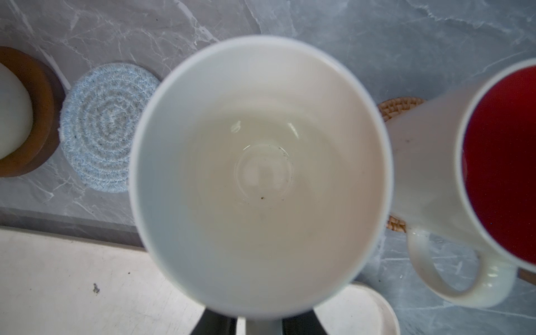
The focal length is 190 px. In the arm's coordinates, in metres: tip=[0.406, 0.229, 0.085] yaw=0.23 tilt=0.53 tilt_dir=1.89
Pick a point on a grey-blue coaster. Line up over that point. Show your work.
Grey-blue coaster: pixel (107, 99)
Going straight down, the gripper lands at: (259, 269)
Gap right in the picture: about -0.139 m
Gap up in the picture: about 0.109 m
Picture right, in the arm's axes = (cos(yaw), sin(yaw)) = (cos(0.23), sin(0.23)) = (0.974, 0.228)
Picture up, in the arm's axes = (-sin(yaw), cos(yaw)) = (-0.228, 0.974)
Move = gap right * picture right + gap up * picture up = -0.139 * (0.974, 0.228) + 0.109 * (-0.228, 0.974) = (-0.160, 0.074) m
Goal = tip + move = (0.406, 0.229) + (-0.160, 0.074) = (0.246, 0.303) m
Distance to move = sqrt((-0.160)^2 + 0.074^2) = 0.176 m
Lined up already (within 0.02 m)? 0.176 >= 0.02, so no
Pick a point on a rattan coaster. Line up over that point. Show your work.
Rattan coaster: pixel (391, 107)
Going straight down, the gripper lands at: (259, 269)
Gap right in the picture: about 0.111 m
Gap up in the picture: about 0.097 m
Picture right, in the arm's axes = (cos(yaw), sin(yaw)) = (cos(0.23), sin(0.23)) = (0.974, 0.228)
Picture up, in the arm's axes = (-sin(yaw), cos(yaw)) = (-0.228, 0.974)
Move = gap right * picture right + gap up * picture up = 0.111 * (0.974, 0.228) + 0.097 * (-0.228, 0.974) = (0.086, 0.120) m
Goal = tip + move = (0.406, 0.229) + (0.086, 0.120) = (0.492, 0.349) m
Distance to move = sqrt(0.086^2 + 0.120^2) = 0.148 m
Lined up already (within 0.02 m)? 0.148 >= 0.02, so no
